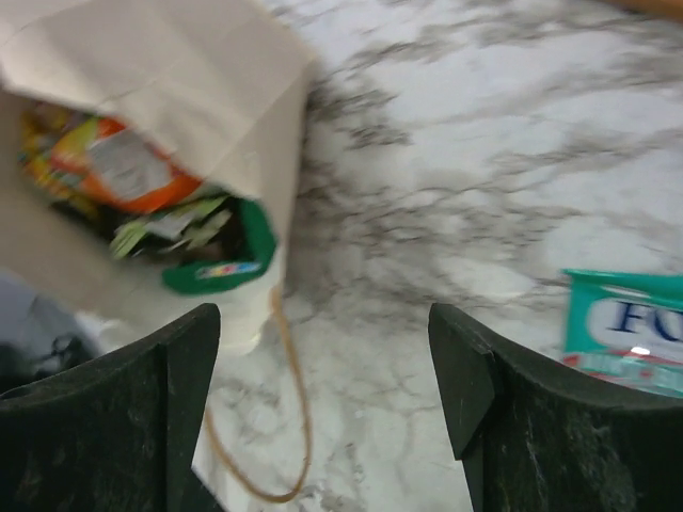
Between the orange packet at (120, 162) and the green packet at (218, 264), the distance is 4.1 inches.
In this image, the depth of the orange packet at (120, 162) is roughly 12.2 inches.
The direct distance between the surface at (213, 425) and the surface at (426, 251) works out to 10.9 inches.
The surface at (666, 54) appears at a camera distance of 10.8 inches.
